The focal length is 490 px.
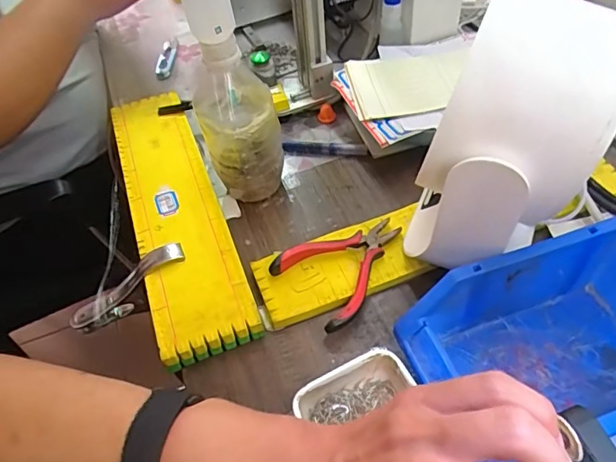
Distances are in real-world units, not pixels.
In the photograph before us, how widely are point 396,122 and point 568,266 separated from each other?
215 mm

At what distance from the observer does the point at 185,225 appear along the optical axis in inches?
18.08

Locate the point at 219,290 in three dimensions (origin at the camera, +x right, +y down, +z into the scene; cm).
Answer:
(-7.2, 4.8, 40.1)

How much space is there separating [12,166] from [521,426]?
2.238 feet

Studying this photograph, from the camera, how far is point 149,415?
257 millimetres

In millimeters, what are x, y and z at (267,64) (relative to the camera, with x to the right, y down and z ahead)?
(-46, -192, 567)

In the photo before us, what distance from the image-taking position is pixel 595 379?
1.146 feet

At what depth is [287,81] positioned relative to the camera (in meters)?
0.60

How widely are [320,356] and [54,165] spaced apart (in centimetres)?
49.1

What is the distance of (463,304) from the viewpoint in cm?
34.5

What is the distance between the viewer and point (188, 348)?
1.228 feet

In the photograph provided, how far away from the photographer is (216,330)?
0.38 meters

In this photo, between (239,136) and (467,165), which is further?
(239,136)

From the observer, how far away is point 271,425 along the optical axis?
25.0 cm

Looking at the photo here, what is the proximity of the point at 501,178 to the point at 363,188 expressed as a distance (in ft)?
0.69

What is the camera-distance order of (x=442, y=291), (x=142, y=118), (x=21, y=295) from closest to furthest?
1. (x=442, y=291)
2. (x=142, y=118)
3. (x=21, y=295)

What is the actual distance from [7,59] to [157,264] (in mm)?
260

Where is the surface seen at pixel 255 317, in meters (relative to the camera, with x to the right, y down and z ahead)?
(-0.041, 0.067, 0.384)

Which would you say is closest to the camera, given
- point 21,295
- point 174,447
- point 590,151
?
point 174,447

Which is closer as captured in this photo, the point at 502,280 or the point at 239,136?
the point at 502,280

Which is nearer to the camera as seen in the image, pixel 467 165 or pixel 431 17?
pixel 467 165

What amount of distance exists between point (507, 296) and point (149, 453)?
10.18 inches

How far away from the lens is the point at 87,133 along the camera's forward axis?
0.69 metres
